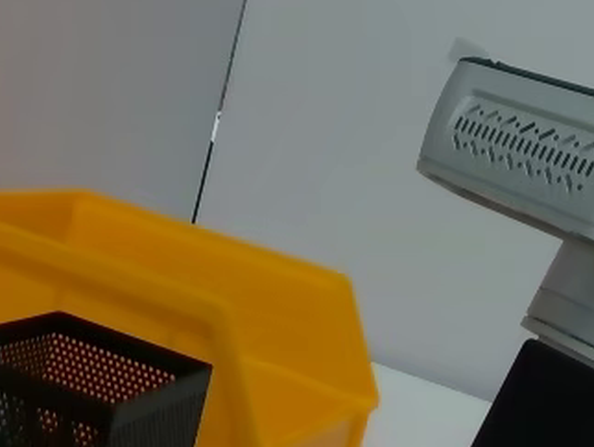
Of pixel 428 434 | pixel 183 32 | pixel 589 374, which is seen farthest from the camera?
pixel 183 32

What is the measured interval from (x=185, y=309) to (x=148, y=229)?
16.2cm

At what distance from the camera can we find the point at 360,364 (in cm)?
60.1

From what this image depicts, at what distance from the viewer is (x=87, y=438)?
0.37 meters

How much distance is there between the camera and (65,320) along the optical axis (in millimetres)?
449

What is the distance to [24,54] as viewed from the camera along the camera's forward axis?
705 mm

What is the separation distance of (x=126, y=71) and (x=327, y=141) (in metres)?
0.20

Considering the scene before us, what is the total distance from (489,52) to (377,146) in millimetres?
119

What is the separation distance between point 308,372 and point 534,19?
39.7cm

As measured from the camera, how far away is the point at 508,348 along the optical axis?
89.9 centimetres

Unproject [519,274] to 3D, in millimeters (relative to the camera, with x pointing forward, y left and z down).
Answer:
(890, -177, 41)

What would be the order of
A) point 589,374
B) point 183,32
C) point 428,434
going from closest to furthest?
point 589,374
point 428,434
point 183,32

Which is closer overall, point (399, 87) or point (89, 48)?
point (89, 48)

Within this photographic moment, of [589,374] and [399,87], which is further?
[399,87]

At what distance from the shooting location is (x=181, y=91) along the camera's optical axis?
0.89 m

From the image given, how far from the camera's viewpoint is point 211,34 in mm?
912

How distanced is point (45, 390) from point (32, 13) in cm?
38.5

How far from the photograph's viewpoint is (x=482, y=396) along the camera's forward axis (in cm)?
91.0

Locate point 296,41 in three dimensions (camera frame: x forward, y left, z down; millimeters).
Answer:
(936, 1, -152)

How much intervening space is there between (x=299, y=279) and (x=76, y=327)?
0.18m

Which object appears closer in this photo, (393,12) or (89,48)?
(89,48)

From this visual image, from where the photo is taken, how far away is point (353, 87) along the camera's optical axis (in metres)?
0.92

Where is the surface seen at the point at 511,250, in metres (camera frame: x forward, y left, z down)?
(0.891, -0.172, 0.022)
